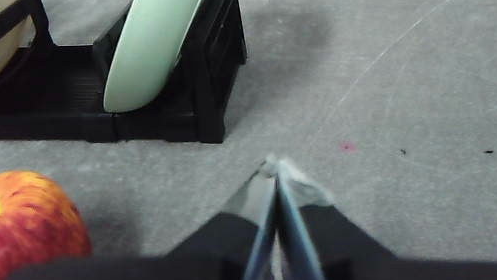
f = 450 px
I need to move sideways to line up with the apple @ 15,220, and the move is 4.4 in to the left.
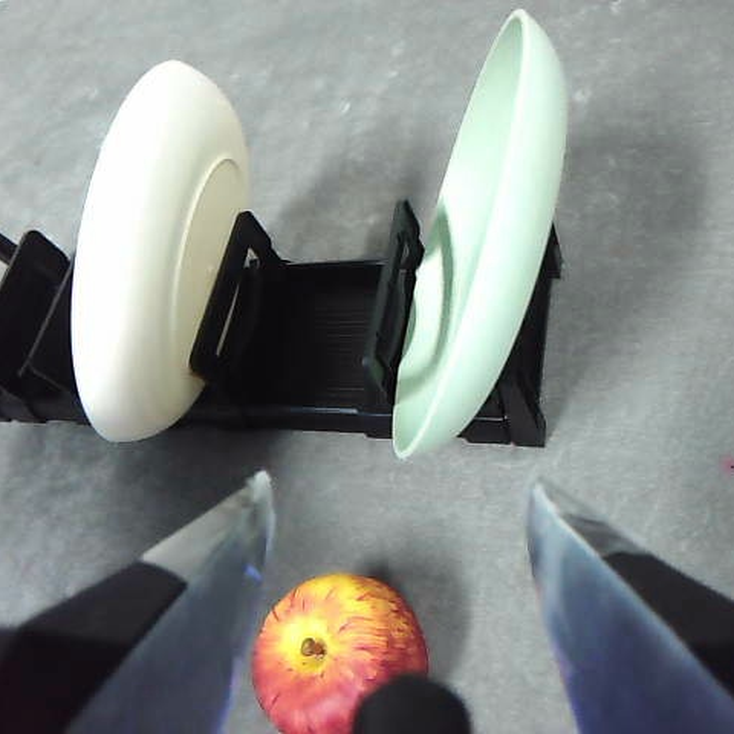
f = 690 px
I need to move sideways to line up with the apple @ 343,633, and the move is 0.9 in to the left.
